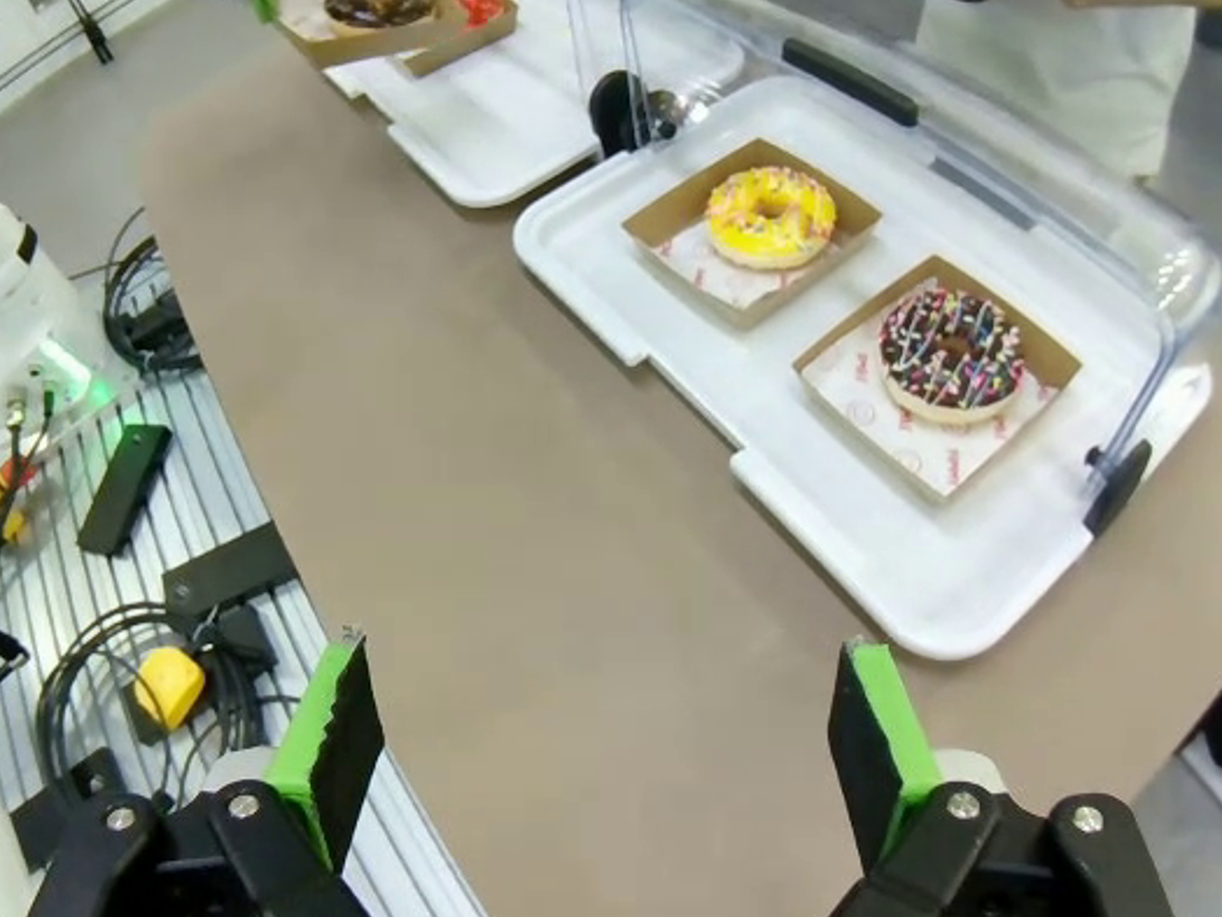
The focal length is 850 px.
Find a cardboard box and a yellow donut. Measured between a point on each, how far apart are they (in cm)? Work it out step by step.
Cardboard box: at (668, 225), depth ~ 62.0 cm
Yellow donut: at (773, 218), depth ~ 58.8 cm
Gap across the image ~ 7.3 cm
Depth gap = 62.0 - 58.8 = 3.2 cm
Straight-line distance = sqrt(gap across the image**2 + depth gap**2) = sqrt(7.3**2 + 3.2**2) = 8.0 cm
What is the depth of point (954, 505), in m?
0.460
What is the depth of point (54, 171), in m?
2.799
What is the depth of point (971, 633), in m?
0.398
